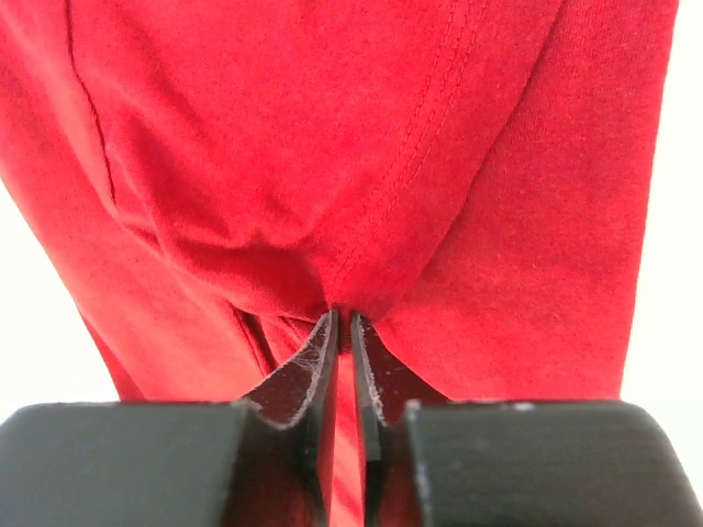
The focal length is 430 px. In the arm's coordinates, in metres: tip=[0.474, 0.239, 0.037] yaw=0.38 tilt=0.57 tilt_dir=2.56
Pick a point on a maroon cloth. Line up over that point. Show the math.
Maroon cloth: at (363, 165)
Spot straight below the gripper: (345, 321)
Gap right in the image ≈ 0.004 m
Gap up in the image ≈ 0.053 m
Image right, in the arm's axes = (cos(yaw), sin(yaw)) = (cos(0.38), sin(0.38)) = (0.929, 0.371)
Image up, in the arm's axes = (-sin(yaw), cos(yaw)) = (-0.371, 0.929)
Move = gap right × image right + gap up × image up = 0.004 × (0.929, 0.371) + 0.053 × (-0.371, 0.929) = (-0.016, 0.051) m
Goal = tip + move = (0.474, 0.239) + (-0.016, 0.051) = (0.458, 0.290) m
Length of the move = √((-0.016)² + 0.051²) = 0.053 m
Lined up already (within 0.02 m)? 0.053 ≥ 0.02, so no
